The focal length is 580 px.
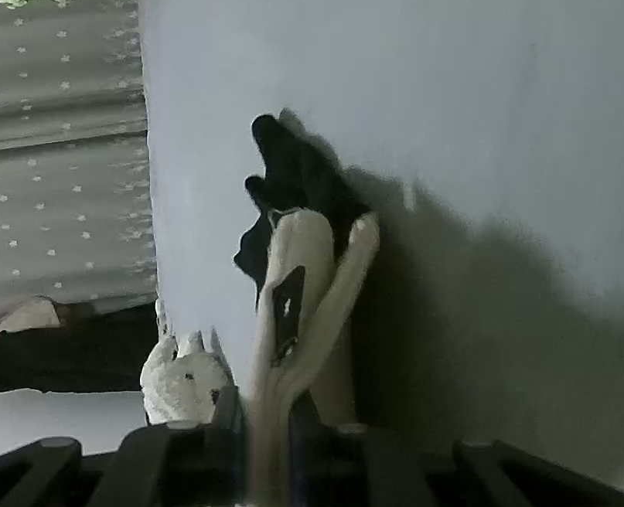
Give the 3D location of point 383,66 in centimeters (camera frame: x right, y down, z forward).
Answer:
(3.0, -7.8, 23.0)

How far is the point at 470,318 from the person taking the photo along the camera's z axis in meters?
0.195

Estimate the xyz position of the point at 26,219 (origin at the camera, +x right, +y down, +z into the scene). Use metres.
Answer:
(-1.246, -0.155, 2.306)

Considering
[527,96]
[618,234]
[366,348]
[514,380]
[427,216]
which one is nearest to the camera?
[618,234]

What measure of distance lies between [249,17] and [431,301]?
0.926 feet

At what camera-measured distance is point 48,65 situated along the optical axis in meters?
2.043

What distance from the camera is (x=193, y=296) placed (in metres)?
0.880

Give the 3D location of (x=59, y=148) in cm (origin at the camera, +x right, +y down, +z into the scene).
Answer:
(-104.9, -44.4, 221.7)

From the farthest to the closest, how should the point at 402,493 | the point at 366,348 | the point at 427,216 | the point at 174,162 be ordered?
the point at 174,162 → the point at 366,348 → the point at 427,216 → the point at 402,493

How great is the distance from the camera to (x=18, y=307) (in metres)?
2.461

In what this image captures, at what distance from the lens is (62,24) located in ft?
6.520

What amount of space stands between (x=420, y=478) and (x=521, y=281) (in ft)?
0.333

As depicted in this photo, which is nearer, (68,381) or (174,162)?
(174,162)

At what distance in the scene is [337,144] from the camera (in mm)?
286

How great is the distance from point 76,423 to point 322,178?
251.6 cm

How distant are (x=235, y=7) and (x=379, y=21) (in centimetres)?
24.8

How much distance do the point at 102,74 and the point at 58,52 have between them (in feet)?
0.676

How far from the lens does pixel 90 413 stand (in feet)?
8.070

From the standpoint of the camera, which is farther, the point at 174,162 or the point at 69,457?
the point at 174,162

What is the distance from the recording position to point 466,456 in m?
0.088

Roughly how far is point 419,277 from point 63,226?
244.7 cm

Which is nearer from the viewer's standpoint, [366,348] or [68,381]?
[366,348]

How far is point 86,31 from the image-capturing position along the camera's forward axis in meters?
2.038
